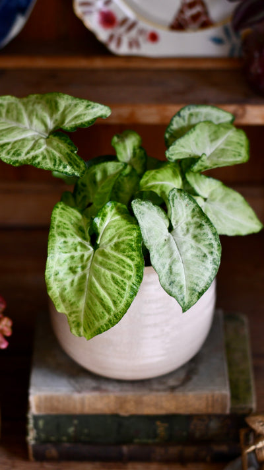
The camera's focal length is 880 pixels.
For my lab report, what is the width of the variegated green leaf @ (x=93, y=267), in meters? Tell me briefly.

About 0.070 m, judging by the image.

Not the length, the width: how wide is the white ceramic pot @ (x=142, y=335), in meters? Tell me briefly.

Roughly 0.119 m.

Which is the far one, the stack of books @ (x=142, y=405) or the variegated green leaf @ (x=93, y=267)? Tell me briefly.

My answer is the stack of books.

